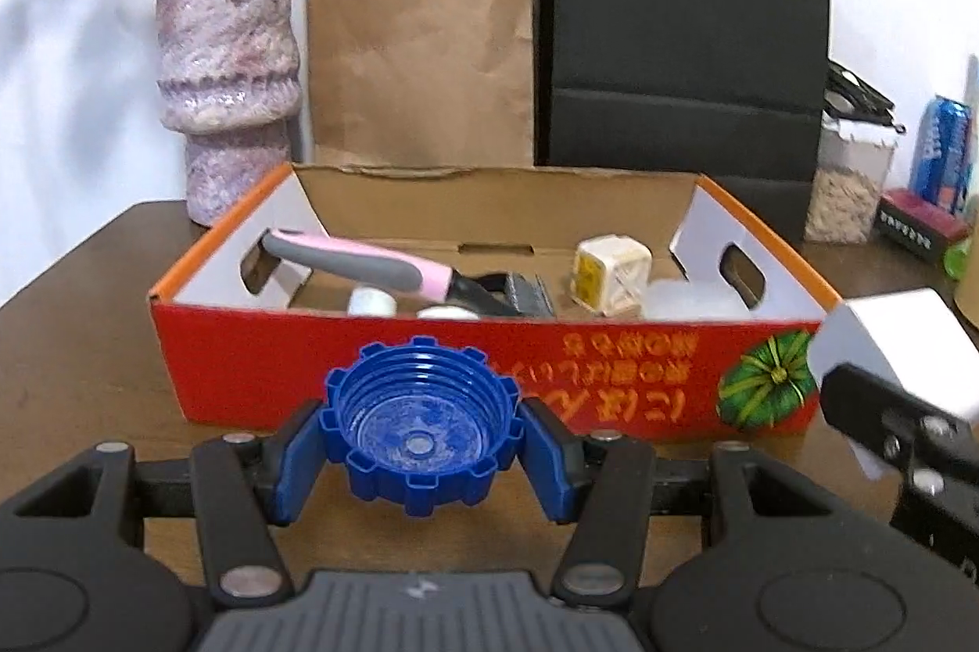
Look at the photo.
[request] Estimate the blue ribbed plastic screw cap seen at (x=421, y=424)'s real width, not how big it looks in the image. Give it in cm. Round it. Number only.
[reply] 5
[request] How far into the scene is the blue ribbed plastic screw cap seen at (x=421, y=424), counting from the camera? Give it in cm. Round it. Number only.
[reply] 15
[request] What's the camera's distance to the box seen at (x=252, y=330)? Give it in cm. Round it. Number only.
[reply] 24
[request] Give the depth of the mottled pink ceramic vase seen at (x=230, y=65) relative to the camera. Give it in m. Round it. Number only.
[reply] 0.44
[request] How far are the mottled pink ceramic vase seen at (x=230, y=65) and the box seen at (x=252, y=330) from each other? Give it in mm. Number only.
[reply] 287
